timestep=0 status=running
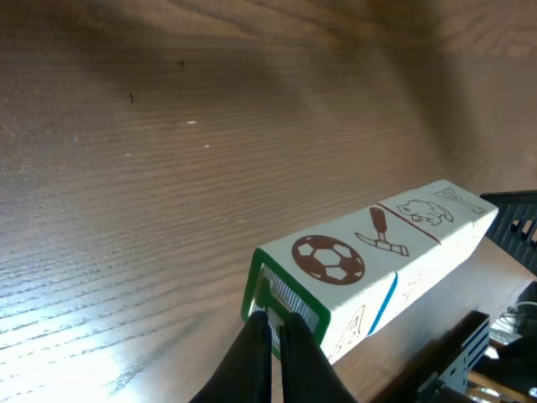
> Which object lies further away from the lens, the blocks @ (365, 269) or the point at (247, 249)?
the point at (247, 249)
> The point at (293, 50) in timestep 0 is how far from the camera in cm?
27.2 cm
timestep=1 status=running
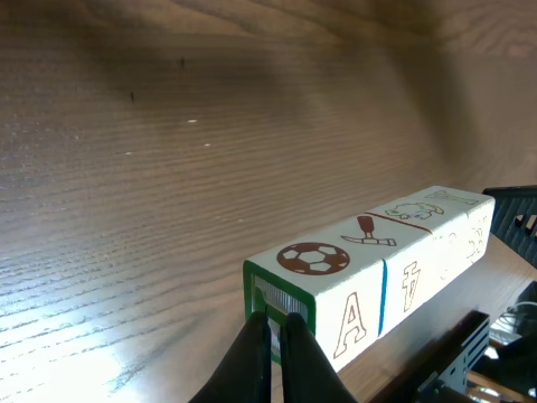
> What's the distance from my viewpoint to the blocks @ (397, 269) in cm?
11.0 cm
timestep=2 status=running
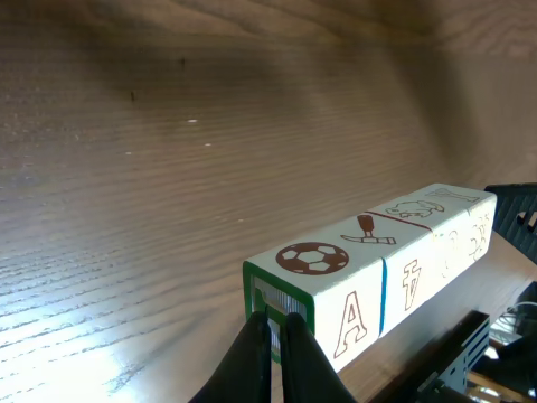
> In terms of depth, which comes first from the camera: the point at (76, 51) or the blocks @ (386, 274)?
the blocks @ (386, 274)
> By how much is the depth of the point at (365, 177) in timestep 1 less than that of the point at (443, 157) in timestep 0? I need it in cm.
9.5 cm
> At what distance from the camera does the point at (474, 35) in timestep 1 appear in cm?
45.6 cm
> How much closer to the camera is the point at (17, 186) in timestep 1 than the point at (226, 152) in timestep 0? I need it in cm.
7.1 cm
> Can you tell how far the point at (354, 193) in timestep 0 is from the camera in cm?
33.6 cm
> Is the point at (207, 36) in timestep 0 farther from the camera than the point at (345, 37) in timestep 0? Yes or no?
no
